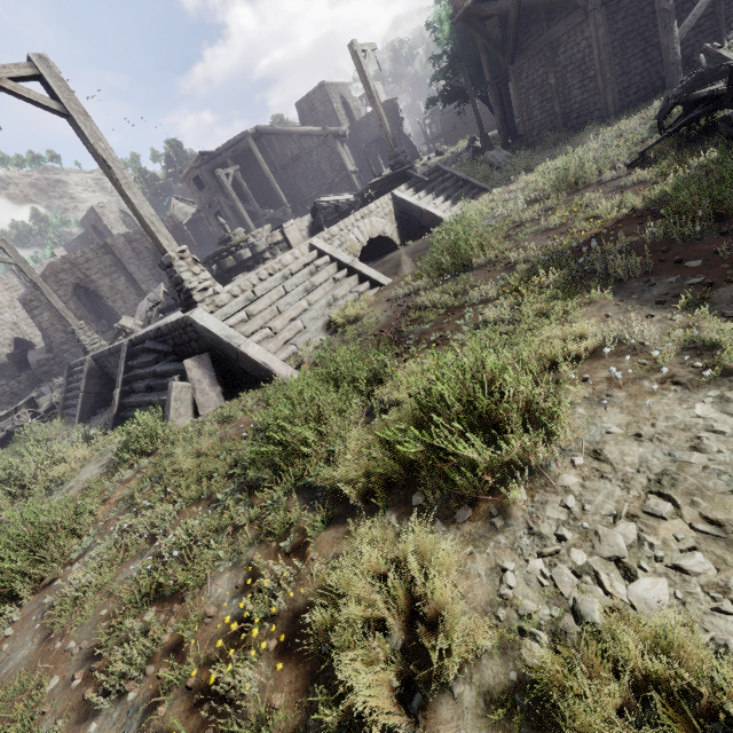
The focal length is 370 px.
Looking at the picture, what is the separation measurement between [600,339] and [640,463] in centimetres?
139

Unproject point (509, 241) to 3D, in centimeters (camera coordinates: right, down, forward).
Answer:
(274, -241, 705)

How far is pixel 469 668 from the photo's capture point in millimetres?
1729

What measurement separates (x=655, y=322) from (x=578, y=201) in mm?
5310

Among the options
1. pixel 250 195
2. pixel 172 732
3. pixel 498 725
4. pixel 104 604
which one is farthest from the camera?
pixel 250 195

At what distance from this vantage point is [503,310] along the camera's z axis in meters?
4.44

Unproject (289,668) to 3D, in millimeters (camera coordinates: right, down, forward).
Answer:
(-446, 1742, 2115)

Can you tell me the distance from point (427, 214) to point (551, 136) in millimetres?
9012

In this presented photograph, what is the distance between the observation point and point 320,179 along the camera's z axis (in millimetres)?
29250

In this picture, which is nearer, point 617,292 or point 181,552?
point 181,552

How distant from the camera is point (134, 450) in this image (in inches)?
256

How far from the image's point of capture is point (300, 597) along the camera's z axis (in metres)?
2.28

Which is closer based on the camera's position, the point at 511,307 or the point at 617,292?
the point at 617,292

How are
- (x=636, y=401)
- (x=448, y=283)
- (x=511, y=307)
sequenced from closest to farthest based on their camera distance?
(x=636, y=401)
(x=511, y=307)
(x=448, y=283)

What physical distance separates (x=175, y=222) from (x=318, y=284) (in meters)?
30.3

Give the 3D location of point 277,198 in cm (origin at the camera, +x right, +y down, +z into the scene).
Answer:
(-741, -1401, 3059)

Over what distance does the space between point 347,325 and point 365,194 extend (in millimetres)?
8829

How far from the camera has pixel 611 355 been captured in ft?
10.1

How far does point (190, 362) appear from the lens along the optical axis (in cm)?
688

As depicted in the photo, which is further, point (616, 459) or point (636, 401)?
point (636, 401)

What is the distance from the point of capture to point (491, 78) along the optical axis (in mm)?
19656

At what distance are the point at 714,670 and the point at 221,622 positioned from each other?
2716mm

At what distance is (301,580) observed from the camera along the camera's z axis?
102 inches
